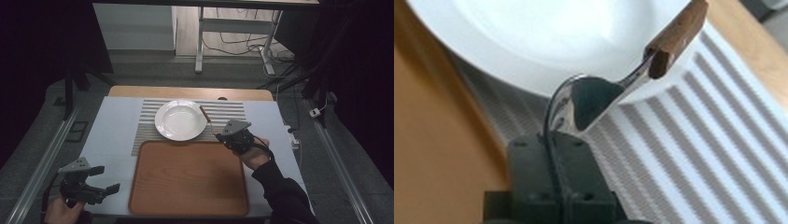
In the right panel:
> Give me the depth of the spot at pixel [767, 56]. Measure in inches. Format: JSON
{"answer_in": 15.8}
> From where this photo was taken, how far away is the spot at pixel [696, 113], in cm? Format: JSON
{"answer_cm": 31.6}
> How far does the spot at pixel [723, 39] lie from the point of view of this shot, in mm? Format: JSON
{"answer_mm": 380}
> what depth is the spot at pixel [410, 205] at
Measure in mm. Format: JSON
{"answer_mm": 184}
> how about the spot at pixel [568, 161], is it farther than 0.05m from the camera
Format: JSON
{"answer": true}
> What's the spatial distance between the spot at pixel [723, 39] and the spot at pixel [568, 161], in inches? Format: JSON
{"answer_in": 12.1}
